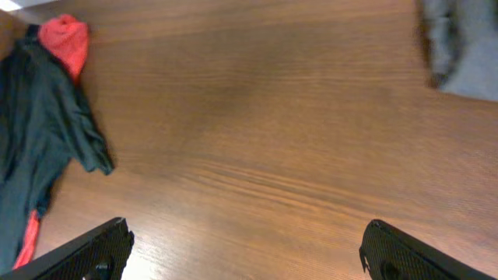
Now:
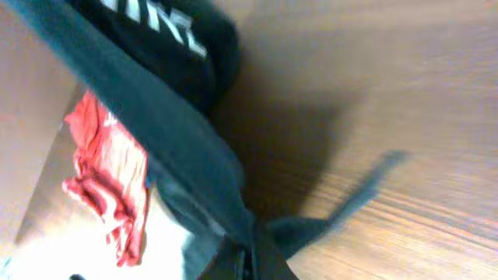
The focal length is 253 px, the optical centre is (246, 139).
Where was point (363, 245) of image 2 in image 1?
[274, 233]
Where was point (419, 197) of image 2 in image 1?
[318, 183]
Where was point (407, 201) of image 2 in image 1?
[309, 187]
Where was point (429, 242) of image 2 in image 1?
[328, 223]
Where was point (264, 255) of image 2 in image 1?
on the gripper
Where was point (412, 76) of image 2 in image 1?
[311, 69]
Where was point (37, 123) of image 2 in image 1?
out of view
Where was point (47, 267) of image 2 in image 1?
out of view
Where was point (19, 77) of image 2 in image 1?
out of view
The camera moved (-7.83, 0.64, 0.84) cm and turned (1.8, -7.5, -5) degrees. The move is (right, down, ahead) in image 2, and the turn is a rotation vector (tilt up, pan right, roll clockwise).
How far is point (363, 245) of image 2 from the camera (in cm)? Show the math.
Same point in image 1: (274, 233)
Lens distortion: small
With the camera's turn undone = (274, 233) rotated by (-1.8, 7.5, 5) degrees = (300, 248)
Parallax in x = 300 - 363 = -63 px
Pixels from centre = 300 - 246 = 54 px
Depth = (focal length × move right - pixels from centre × move ahead) / parallax = (253 × (-7.83) - 54 × 0.84) / (-63) = (-1980.99 - 45.36) / (-63) = -2026.35 / (-63) = 32.2 cm
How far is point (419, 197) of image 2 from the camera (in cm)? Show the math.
Same point in image 1: (318, 183)
Lens distortion: small
With the camera's turn undone = (318, 183) rotated by (-1.8, 7.5, 5) degrees = (351, 201)
Parallax in x = 351 - 419 = -68 px
Pixels from centre = 351 - 246 = 105 px
Depth = (focal length × move right - pixels from centre × move ahead) / parallax = (253 × (-7.83) - 105 × 0.84) / (-68) = (-1980.99 - 88.2) / (-68) = -2069.19 / (-68) = 30.4 cm
